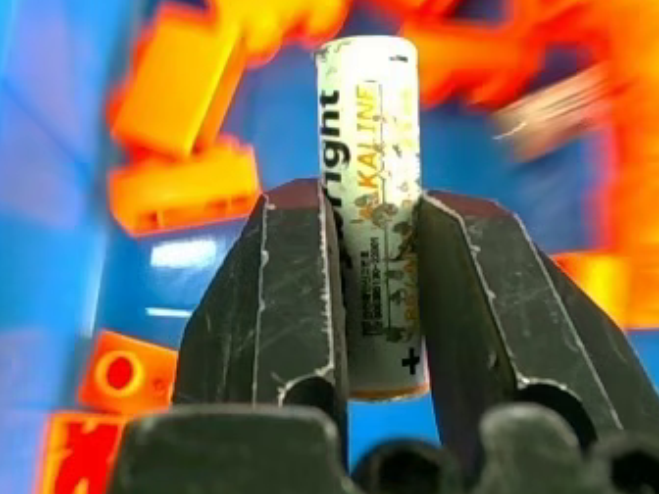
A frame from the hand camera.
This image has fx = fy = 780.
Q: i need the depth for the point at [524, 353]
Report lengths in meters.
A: 0.066
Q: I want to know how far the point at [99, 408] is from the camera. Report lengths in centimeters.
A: 15.7
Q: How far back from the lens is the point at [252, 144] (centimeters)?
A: 17.3
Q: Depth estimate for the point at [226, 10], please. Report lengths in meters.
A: 0.172
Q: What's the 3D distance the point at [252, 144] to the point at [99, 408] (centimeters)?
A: 6.5
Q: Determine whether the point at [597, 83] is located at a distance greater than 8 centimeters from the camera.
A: Yep.
